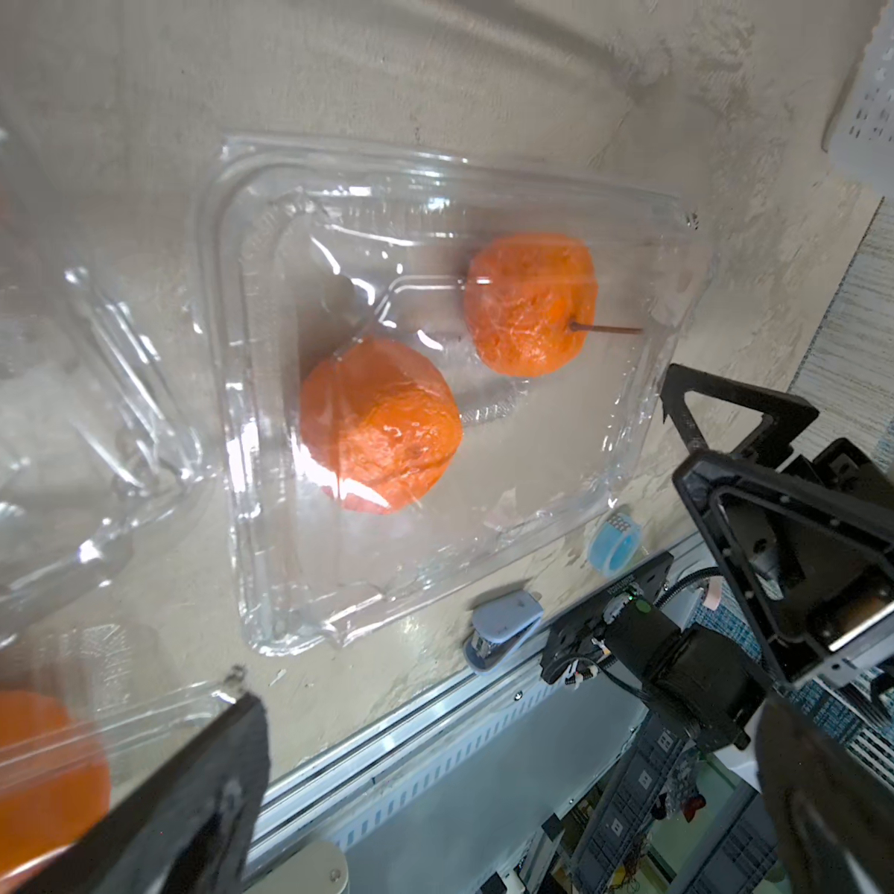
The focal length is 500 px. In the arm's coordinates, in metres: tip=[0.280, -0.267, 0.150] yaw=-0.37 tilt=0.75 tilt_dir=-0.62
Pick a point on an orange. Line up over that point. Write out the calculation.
Orange: pixel (382, 430)
Spot straight below the gripper: (261, 408)
Gap right in the picture: about 0.024 m
Gap up in the picture: about 0.003 m
Picture right, in the arm's axes = (cos(yaw), sin(yaw)) = (cos(-0.37), sin(-0.37)) = (0.932, -0.362)
Picture up, in the arm's axes = (-sin(yaw), cos(yaw)) = (0.362, 0.932)
Move = gap right * picture right + gap up * picture up = 0.024 * (0.932, -0.362) + 0.003 * (0.362, 0.932) = (0.023, -0.006) m
Target = tip + move = (0.280, -0.267) + (0.023, -0.006) = (0.303, -0.273) m
Distance to move = sqrt(0.023^2 + (-0.006)^2) = 0.024 m
Lined up before moving (within 0.02 m)? 0.024 >= 0.02, so no
